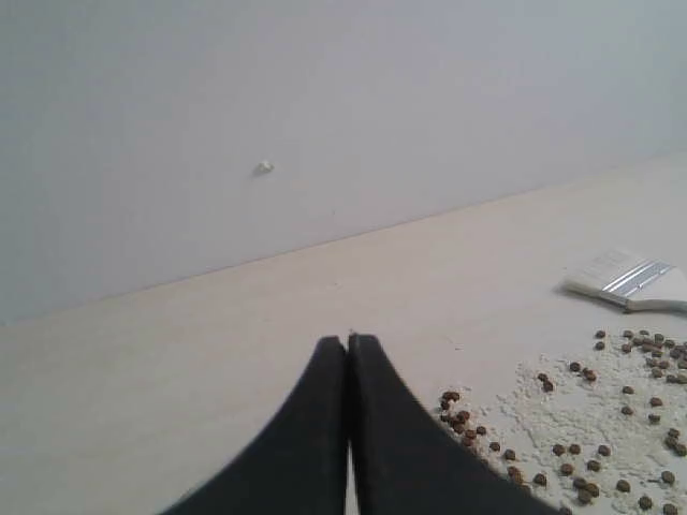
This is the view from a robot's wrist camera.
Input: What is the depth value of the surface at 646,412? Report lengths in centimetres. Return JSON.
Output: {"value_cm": 38.9}
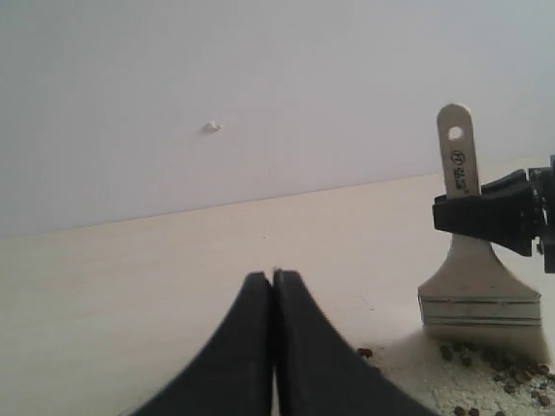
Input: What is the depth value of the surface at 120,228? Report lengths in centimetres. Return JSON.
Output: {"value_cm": 67.5}
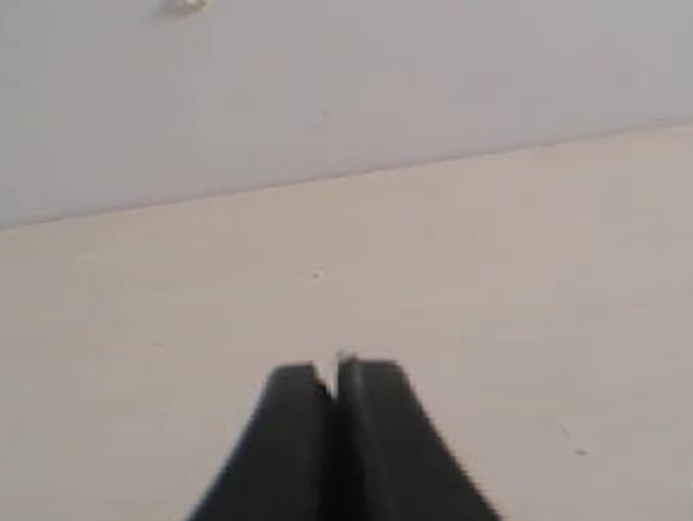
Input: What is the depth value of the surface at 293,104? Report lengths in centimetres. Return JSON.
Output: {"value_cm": 72.5}
